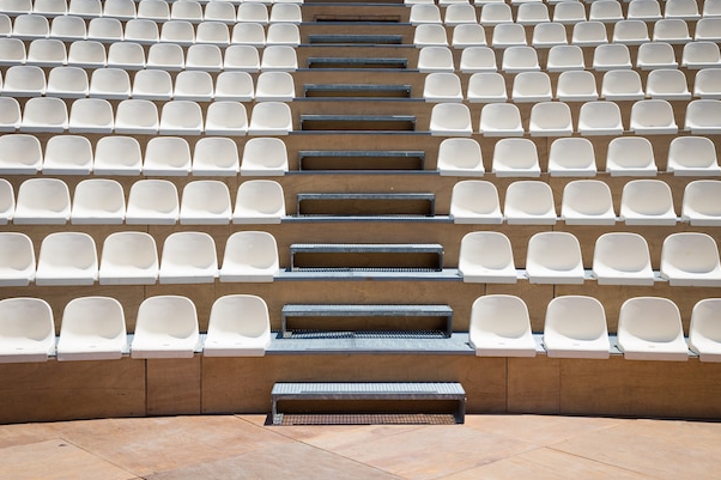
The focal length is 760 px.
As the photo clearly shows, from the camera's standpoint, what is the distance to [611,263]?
432 cm

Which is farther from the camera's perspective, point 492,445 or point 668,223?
point 668,223

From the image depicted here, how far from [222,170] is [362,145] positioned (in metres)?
1.06

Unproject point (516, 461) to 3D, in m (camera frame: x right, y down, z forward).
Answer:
(0.64, 0.91, 3.14)

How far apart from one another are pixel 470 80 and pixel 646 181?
1.95m

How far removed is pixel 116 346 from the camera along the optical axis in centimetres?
373

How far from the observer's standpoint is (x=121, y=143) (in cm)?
509

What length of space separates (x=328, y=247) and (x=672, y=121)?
286 centimetres

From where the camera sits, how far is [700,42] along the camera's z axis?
6629 mm

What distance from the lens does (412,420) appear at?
3656 mm

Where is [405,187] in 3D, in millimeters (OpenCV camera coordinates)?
(295, -347, 5033)

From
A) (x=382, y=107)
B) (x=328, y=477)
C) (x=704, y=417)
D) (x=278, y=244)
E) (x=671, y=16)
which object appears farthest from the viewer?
(x=671, y=16)

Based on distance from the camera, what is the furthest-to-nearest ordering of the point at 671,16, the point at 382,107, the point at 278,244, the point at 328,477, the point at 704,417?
1. the point at 671,16
2. the point at 382,107
3. the point at 278,244
4. the point at 704,417
5. the point at 328,477

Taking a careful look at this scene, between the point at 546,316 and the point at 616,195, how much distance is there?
4.63ft

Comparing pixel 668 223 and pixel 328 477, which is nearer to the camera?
pixel 328 477

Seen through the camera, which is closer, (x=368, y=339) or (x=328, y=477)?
(x=328, y=477)

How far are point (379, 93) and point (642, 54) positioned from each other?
2.31m

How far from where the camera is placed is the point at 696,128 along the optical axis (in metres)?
5.52

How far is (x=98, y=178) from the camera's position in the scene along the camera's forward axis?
479 centimetres

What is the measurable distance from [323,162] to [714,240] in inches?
102

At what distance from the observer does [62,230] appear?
451cm

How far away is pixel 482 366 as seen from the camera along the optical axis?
384 centimetres

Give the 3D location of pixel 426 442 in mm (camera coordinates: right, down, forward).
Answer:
(293, 894, 3373)
